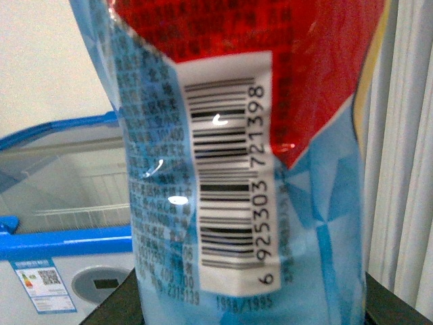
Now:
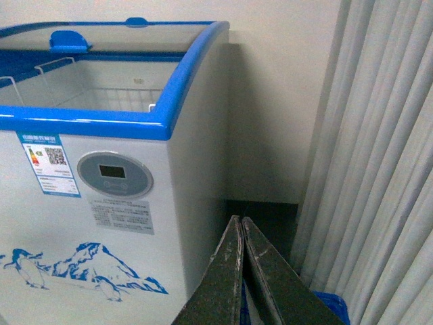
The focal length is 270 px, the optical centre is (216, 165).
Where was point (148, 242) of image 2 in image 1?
out of view
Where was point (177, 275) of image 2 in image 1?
out of view
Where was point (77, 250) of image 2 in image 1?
out of view
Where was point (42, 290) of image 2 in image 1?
out of view
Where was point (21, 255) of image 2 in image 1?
out of view
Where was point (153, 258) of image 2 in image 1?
out of view
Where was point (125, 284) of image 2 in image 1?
out of view
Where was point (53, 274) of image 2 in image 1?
out of view
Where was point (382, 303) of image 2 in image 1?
out of view
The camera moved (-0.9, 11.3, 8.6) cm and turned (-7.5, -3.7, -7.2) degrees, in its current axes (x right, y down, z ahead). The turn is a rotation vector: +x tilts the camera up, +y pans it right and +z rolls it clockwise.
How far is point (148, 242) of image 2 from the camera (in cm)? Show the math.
Match in image 1: out of view, so can't triangulate
Depth: about 44.4 cm
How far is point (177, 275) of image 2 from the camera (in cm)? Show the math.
Match in image 1: out of view, so can't triangulate
Depth: about 48.1 cm
